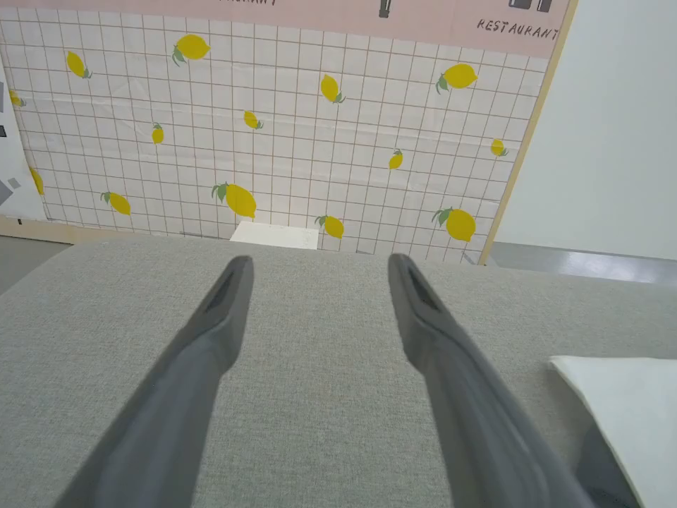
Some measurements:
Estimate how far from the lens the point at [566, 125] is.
The z-distance from the camera to the point at [566, 125] is 971 millimetres.

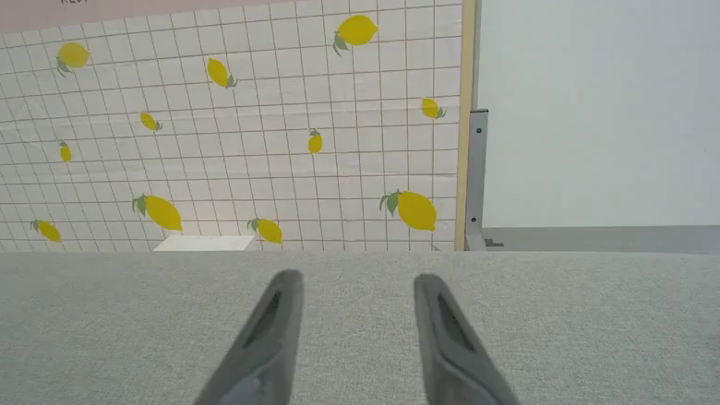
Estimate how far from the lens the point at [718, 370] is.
The z-distance from the camera to the point at [718, 370] is 277 millimetres.

